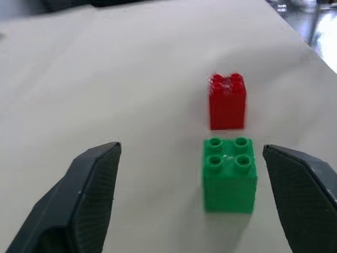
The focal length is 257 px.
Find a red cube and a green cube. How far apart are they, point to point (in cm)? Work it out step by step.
Red cube: at (227, 102), depth: about 22.6 cm
Green cube: at (230, 174), depth: about 15.2 cm
Offset across the image: about 5.5 cm
Depth offset = 22.6 - 15.2 = 7.4 cm
Total distance = sqrt(offset across the image^2 + depth offset^2) = sqrt(5.5^2 + 7.4^2) = 9.2 cm
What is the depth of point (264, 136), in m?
0.229
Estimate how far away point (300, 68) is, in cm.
31.9
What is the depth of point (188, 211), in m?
0.176
